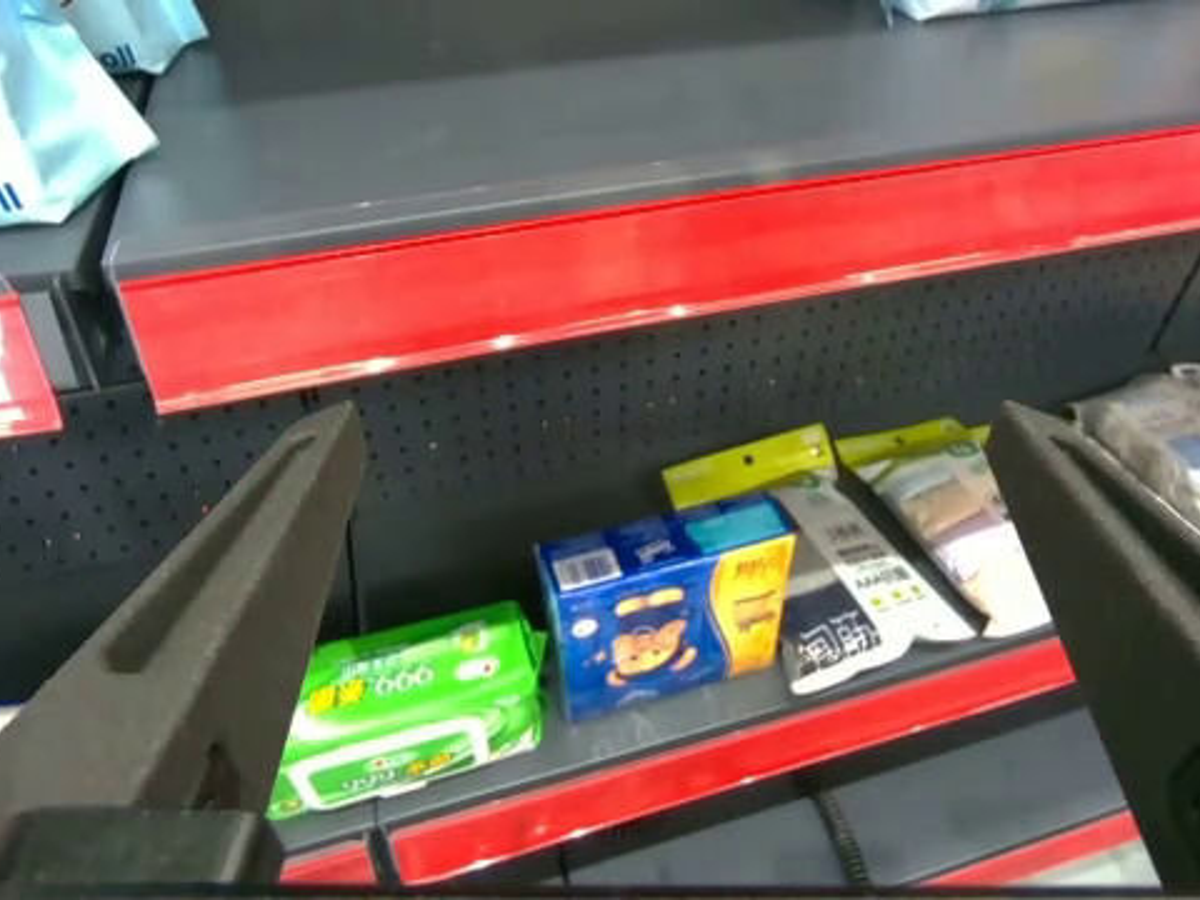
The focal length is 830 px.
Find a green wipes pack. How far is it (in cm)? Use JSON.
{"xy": [416, 711], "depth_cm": 48.5}
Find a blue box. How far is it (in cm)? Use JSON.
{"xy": [661, 586], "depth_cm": 50.7}
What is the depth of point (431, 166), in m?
0.28
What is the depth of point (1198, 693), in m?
0.09
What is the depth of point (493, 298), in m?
0.26
